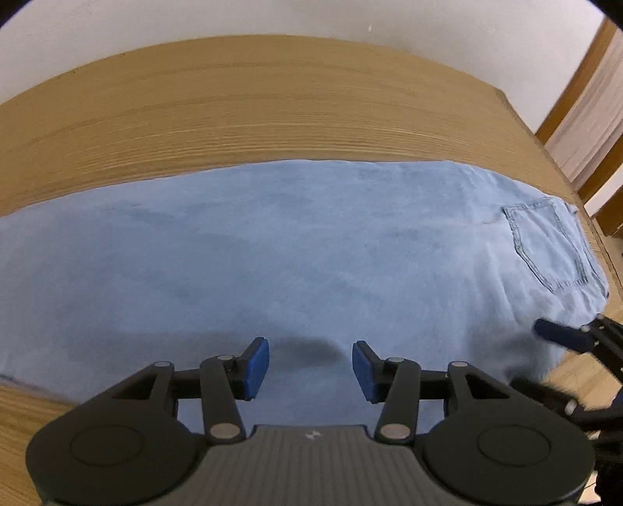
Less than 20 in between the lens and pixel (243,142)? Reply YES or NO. YES
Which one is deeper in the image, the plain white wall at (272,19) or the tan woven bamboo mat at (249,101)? the plain white wall
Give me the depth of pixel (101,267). about 6.4 in
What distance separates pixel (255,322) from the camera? about 6.6 in
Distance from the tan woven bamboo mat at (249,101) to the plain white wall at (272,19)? about 13.5 in
